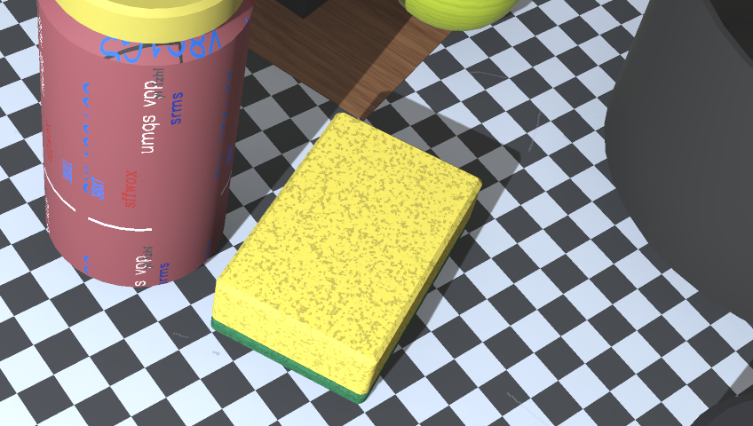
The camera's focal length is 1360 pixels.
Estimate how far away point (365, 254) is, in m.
0.52
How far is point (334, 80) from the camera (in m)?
0.61
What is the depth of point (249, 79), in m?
0.60
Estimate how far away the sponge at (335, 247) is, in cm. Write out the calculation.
Physical size ≈ 6.9 cm
Edges: (268, 208), (423, 298)
Size in pixels = √((423 − 268)² + (298 − 208)²) = 179 px
Distance from the camera = focal length × physical size ÷ size in pixels = 1360 × 6.9 ÷ 179 = 52.4 cm
